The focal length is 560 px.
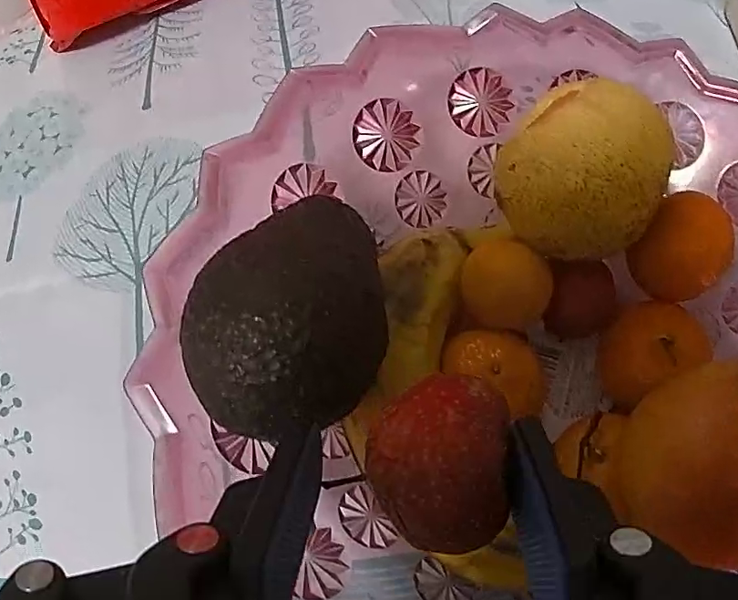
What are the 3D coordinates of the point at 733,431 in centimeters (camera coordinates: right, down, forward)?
(10.0, 3.7, 12.8)

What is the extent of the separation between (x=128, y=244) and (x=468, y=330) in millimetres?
169

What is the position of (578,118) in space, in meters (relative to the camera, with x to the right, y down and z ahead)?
(0.066, -0.058, 0.162)

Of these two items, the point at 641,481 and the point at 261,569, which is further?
the point at 641,481

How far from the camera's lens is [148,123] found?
0.937 ft

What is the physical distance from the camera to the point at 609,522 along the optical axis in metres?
0.081

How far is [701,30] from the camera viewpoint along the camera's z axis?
296 mm

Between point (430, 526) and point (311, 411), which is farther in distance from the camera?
point (311, 411)

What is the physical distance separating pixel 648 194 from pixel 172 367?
0.157 metres

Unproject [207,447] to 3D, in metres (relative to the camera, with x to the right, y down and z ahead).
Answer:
(-0.047, 0.043, 0.155)

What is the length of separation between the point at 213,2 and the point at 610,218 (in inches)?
11.79

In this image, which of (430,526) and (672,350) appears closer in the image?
(430,526)

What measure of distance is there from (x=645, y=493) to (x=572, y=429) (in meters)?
0.037

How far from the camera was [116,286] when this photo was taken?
0.246 meters

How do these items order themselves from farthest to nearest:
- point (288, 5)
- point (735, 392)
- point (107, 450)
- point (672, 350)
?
point (288, 5) → point (107, 450) → point (672, 350) → point (735, 392)

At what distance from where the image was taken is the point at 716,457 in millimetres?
128

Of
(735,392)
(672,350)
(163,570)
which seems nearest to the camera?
(163,570)

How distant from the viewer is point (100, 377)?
0.749 feet

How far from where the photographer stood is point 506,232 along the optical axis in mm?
202

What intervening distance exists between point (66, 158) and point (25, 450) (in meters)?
0.163

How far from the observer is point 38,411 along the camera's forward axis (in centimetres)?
22.3

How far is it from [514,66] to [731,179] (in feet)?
0.348

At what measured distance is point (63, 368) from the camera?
23.1 cm
